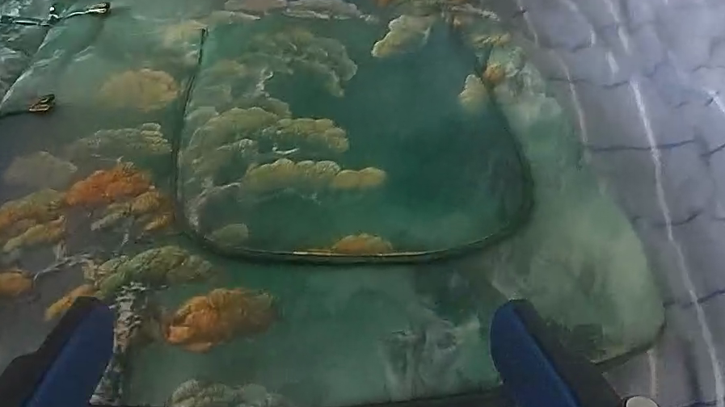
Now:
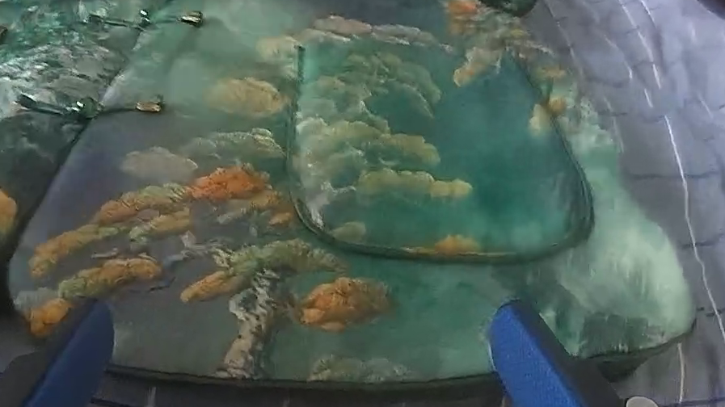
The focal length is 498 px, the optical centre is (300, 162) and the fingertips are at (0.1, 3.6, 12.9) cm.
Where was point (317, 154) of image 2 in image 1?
[203, 147]
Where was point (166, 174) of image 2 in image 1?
[45, 180]
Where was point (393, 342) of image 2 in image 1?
[271, 364]
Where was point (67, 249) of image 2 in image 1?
out of view
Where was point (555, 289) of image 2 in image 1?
[483, 292]
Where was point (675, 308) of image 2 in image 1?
[635, 310]
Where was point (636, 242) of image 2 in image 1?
[588, 230]
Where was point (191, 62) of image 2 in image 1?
[88, 56]
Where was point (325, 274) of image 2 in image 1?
[199, 285]
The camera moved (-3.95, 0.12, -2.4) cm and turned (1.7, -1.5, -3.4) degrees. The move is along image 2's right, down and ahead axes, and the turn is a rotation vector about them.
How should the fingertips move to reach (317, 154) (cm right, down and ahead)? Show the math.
Same point in image 1: (203, 147)
Lens distortion: small
Corrected for the turn = (203, 147) rotated by (-1.7, 1.5, 3.4) degrees = (217, 156)
Disparity in x = 217 - 317 = -100 px
Pixels from centre = 217 - 300 = -83 px
Depth = (focal length * move right - pixels from centre * move ahead) / disparity = (498 * (-3.95) - (-83) * (-2.4)) / (-100) = (-1967.1 - 199.2) / (-100) = -2166.3 / (-100) = 21.7 cm
Right of the camera = (x - centre x) * depth / focal length = (317 - 300) * 21.7 / 498 = 0.7 cm
Down from the camera = (y - centre y) * depth / focal length = (154 - 162) * 21.7 / 498 = -0.3 cm
Offset = (right, down, depth) - fingertips = (0.7, -0.3, 21.7) - (0.1, 3.6, 12.9) = (0.6, -3.9, 8.8) cm
If I closed now, would that point be between the fingertips? no
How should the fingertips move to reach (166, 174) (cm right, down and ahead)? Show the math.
Same point in image 1: (45, 180)
Lens distortion: too large to triangulate
Estimated depth: about 20.5 cm
Right of the camera = (x - centre x) * depth / focal length = (166 - 300) * 20.5 / 498 = -5.5 cm
Down from the camera = (y - centre y) * depth / focal length = (174 - 162) * 20.5 / 498 = 0.5 cm
Offset = (right, down, depth) - fingertips = (-5.5, 0.5, 20.5) - (0.1, 3.6, 12.9) = (-5.6, -3.1, 7.6) cm
If I closed now, would that point be between the fingertips? no
